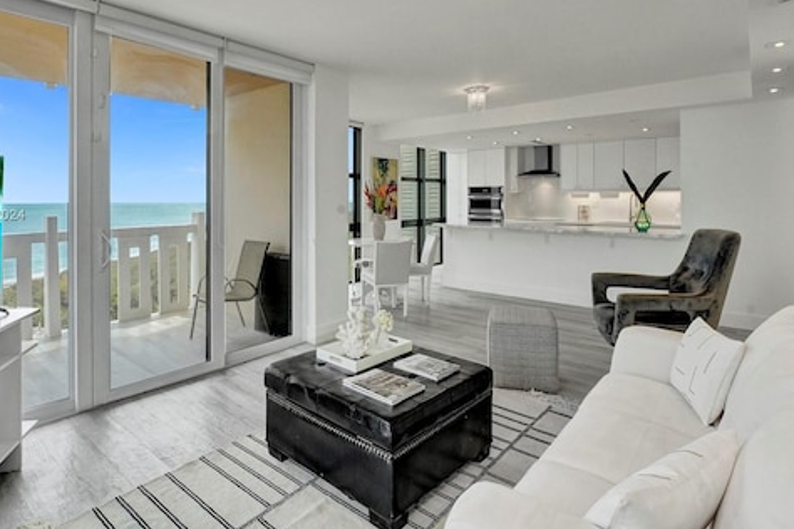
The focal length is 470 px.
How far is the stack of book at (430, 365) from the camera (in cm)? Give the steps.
Endpoints: (399, 359), (453, 374)
Real size ~ 27.2 cm
Size in pixels = sqrt((453 - 399)**2 + (374 - 359)**2) = 56 px
Distance from the camera = focal length * real size / size in pixels = 470 * 27.2 / 56 = 228.3 cm
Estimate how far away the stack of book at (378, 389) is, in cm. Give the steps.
Endpoints: (342, 380), (425, 388)
Real size ~ 36.4 cm
Size in pixels = sqrt((425 - 342)**2 + (388 - 380)**2) = 83 px
Distance from the camera = focal length * real size / size in pixels = 470 * 36.4 / 83 = 206.1 cm
